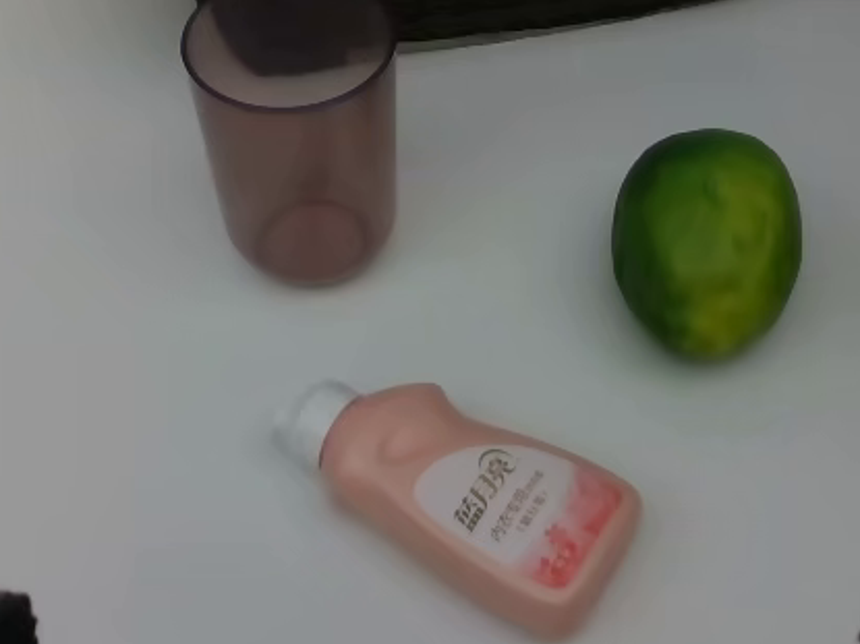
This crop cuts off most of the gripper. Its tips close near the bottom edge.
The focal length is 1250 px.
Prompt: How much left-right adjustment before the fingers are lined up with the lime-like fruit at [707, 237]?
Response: Approximately 9.4 cm right.

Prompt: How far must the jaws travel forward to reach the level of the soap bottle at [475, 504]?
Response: The soap bottle at [475, 504]: 22.2 cm.

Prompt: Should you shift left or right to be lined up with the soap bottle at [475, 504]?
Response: Going by the photo, right.

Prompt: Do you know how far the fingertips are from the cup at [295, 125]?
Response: About 28.2 cm from the cup at [295, 125].

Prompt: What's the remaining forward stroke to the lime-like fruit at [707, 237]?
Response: About 28.3 cm.

